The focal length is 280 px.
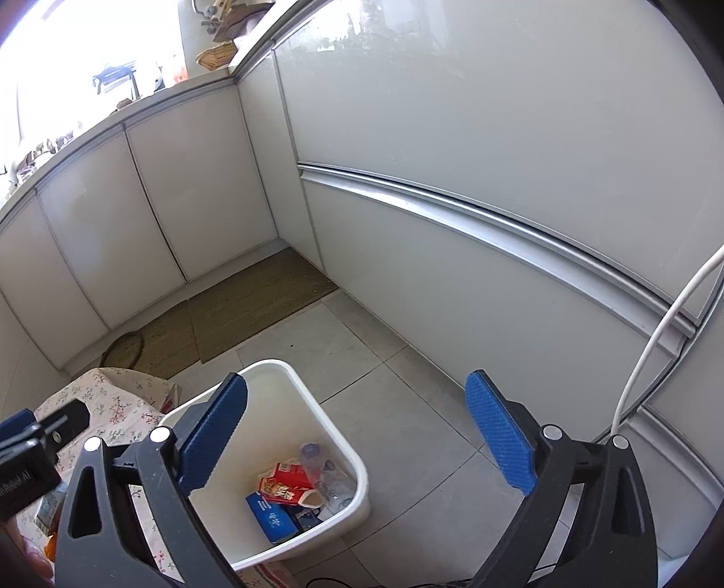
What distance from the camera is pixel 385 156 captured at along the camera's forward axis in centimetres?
33.7

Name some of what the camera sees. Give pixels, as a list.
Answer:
- clear plastic bottle (317, 467)

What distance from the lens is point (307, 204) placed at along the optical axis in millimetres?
655

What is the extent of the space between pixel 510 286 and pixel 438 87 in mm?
226

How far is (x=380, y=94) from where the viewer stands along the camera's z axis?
279 millimetres

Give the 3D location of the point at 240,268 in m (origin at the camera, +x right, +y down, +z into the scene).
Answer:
(-0.459, -0.122, 1.034)

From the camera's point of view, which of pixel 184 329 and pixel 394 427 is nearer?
pixel 394 427

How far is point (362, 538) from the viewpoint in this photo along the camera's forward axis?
341mm

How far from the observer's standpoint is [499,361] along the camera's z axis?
1.116 feet

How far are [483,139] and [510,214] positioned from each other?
0.252 feet

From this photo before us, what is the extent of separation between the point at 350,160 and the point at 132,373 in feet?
2.118

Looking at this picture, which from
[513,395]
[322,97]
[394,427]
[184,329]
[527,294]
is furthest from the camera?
[184,329]

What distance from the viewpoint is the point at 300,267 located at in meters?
0.994

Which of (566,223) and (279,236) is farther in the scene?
(279,236)

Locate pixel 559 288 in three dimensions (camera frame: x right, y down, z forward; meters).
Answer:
(0.193, -0.010, 0.215)

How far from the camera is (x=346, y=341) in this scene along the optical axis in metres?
0.702

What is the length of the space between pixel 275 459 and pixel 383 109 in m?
0.574

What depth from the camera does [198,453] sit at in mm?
63
